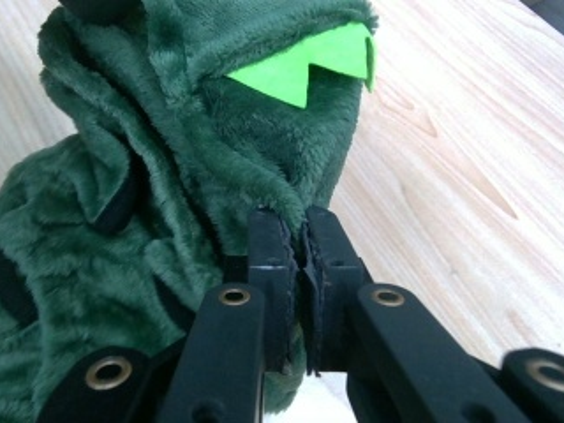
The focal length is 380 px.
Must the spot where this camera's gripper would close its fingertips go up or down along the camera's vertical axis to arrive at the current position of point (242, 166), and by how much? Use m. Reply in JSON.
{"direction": "up", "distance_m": 0.017}

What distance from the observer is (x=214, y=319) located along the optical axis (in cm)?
6.2

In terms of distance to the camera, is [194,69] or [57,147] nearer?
[194,69]

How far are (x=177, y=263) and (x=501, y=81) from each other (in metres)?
0.290

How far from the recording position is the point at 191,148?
0.346 feet

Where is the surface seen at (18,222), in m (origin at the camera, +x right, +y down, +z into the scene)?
(-0.116, 0.005, 0.160)

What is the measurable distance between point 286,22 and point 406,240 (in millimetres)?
166

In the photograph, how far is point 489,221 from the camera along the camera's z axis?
0.797 feet

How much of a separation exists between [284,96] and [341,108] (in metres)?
0.016

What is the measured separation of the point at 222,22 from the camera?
0.309 ft

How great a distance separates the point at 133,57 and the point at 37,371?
12.4 centimetres

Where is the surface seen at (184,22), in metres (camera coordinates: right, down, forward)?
(-0.025, -0.047, 0.094)

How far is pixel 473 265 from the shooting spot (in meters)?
0.227

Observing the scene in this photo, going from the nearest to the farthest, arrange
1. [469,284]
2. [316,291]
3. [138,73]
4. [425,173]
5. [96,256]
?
[316,291], [138,73], [96,256], [469,284], [425,173]

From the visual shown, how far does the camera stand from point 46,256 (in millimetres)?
157

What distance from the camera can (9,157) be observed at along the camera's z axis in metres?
0.202

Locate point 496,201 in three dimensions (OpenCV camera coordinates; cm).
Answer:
(13.5, -0.6, 25.0)

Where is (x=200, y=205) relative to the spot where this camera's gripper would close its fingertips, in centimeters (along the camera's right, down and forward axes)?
(-2.7, -0.8, 0.6)

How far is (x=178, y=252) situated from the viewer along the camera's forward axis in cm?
12.8

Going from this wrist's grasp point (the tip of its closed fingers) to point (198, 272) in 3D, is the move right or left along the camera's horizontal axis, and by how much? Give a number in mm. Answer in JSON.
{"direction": "left", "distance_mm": 28}

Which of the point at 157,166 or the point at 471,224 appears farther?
the point at 471,224

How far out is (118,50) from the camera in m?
0.110

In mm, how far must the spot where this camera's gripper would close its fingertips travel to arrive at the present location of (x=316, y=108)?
37

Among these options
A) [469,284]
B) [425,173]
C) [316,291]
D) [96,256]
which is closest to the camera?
[316,291]

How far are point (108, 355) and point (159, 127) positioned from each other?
0.243 ft

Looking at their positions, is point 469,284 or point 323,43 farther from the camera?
point 469,284

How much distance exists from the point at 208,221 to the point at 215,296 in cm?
5.6
